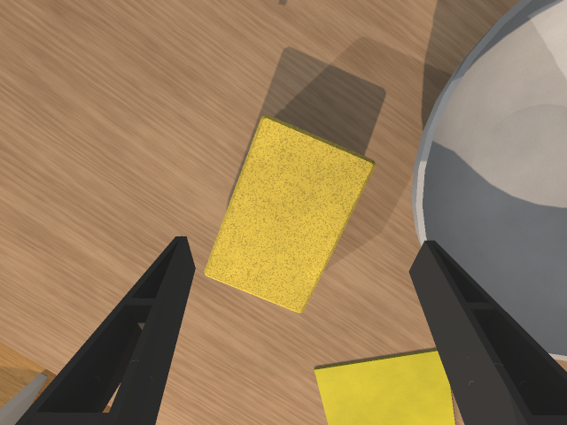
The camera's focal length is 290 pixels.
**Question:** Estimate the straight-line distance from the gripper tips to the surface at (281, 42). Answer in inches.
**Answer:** 5.8 in

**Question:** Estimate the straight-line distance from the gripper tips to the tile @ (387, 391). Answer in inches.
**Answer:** 8.1 in

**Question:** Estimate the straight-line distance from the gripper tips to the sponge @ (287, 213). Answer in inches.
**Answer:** 2.7 in

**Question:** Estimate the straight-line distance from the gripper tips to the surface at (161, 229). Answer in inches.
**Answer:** 6.0 in

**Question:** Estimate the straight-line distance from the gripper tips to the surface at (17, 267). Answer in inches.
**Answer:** 10.3 in

